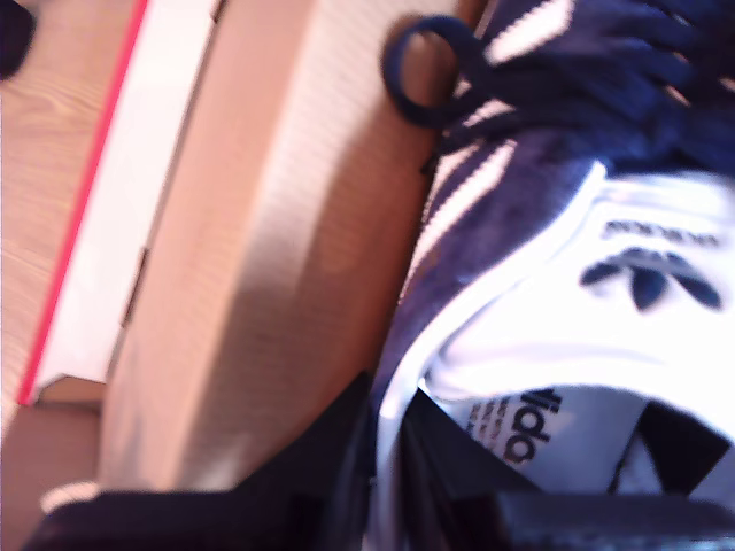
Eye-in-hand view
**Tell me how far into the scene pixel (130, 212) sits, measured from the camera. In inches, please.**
11.7

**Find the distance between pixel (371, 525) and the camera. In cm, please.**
10.8

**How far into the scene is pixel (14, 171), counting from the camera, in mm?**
412

